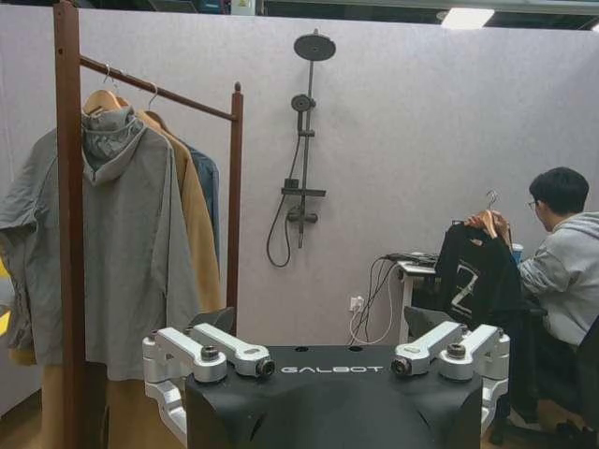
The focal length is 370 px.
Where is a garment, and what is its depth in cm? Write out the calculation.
Pixel: (560, 275)
Edge pixels: (559, 224), (559, 339)
Size in pixels = 339 - 224 = 115 px
Actual size ≈ 43.5 cm
Depth = focal length · actual size / size in pixels = 370 · 43.5 / 115 = 140.0 cm
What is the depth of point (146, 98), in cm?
230.2
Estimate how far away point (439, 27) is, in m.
2.135
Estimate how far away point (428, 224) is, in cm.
234.3
